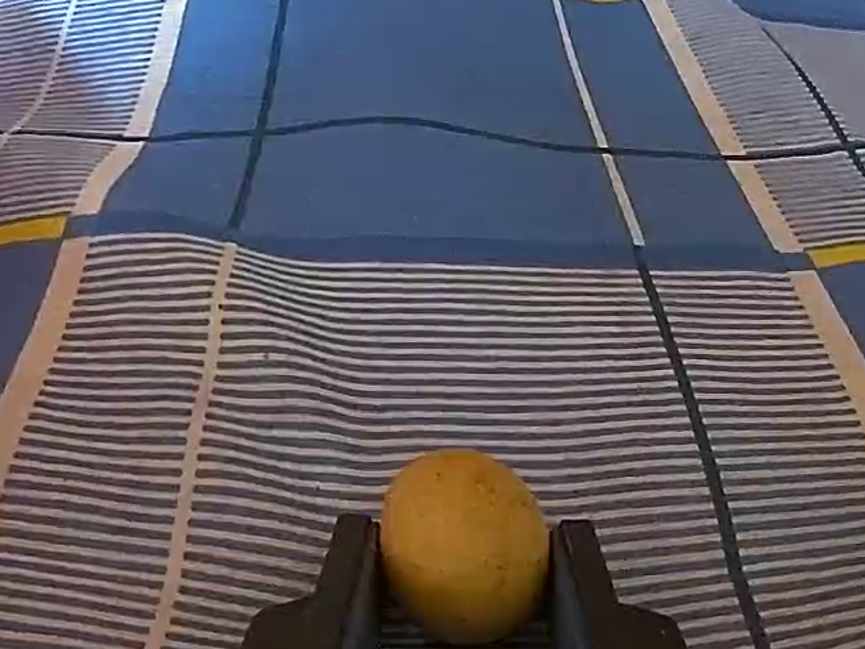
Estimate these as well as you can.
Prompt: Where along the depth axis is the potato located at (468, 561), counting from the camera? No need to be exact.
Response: Approximately 11 cm.

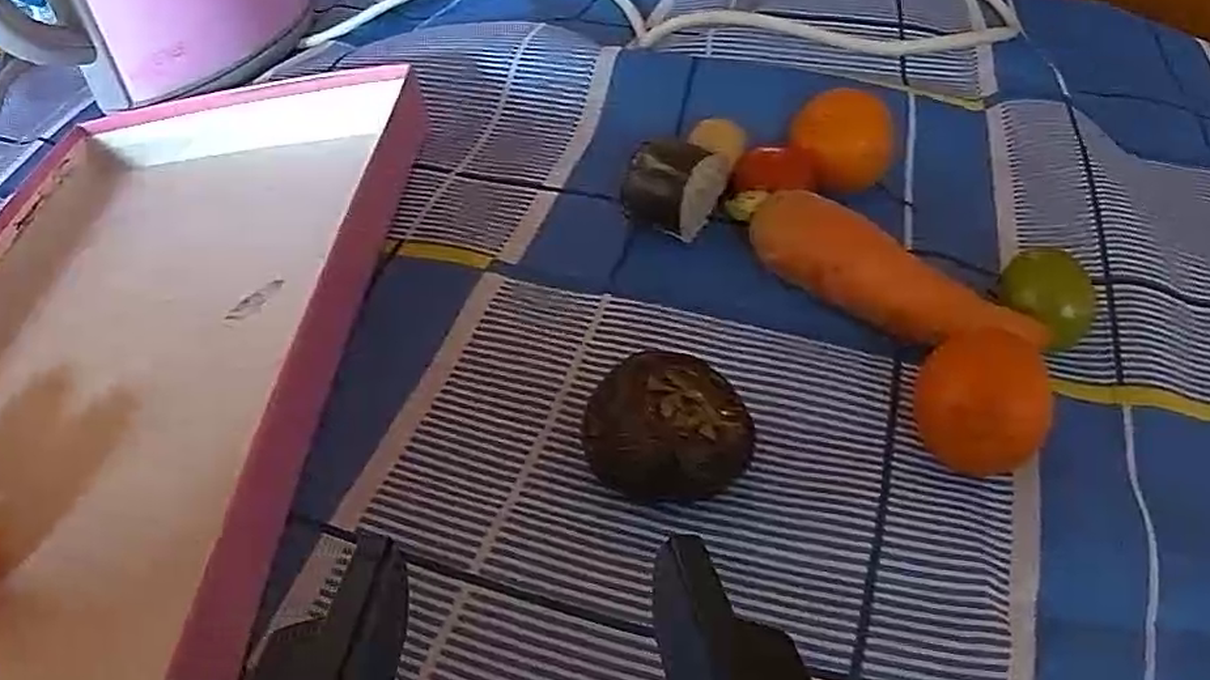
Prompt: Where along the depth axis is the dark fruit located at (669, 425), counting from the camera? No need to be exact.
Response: Approximately 19 cm.

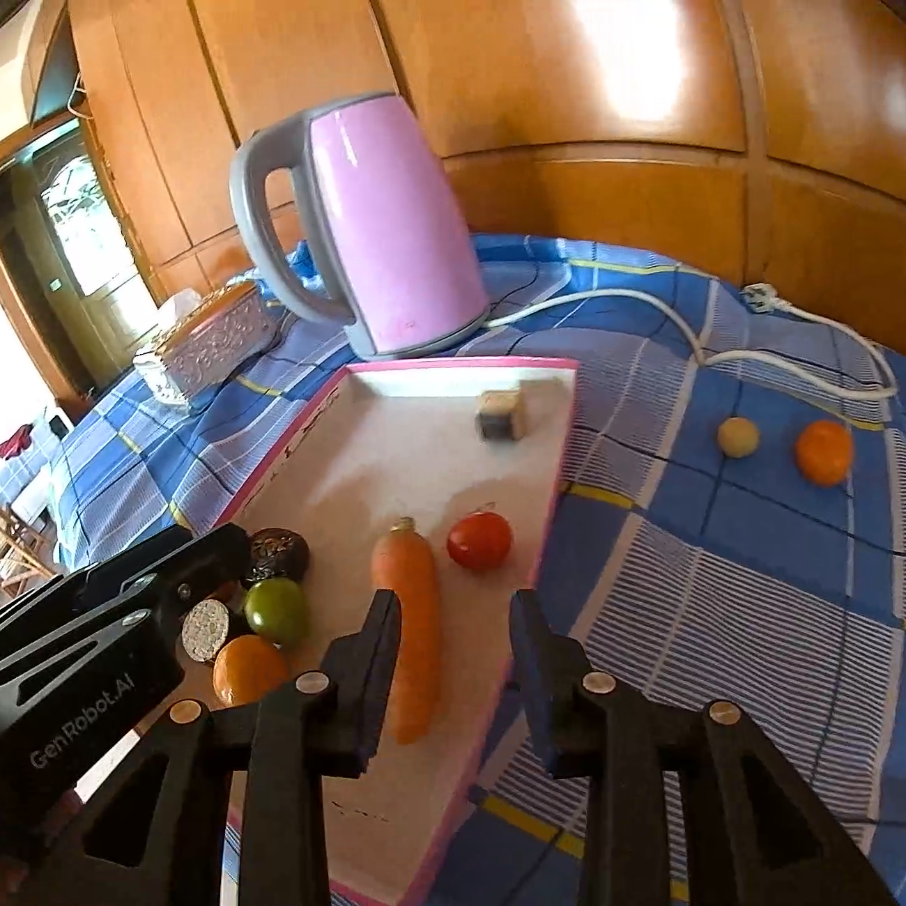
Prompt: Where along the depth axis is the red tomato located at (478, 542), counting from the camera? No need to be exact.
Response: Approximately 19 cm.

